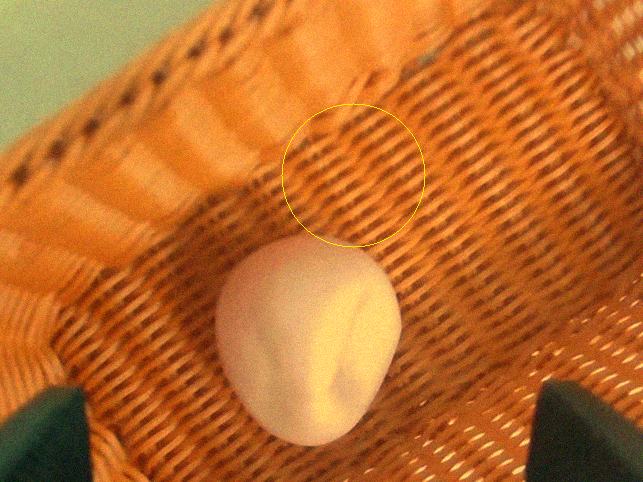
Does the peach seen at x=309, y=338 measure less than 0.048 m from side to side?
no
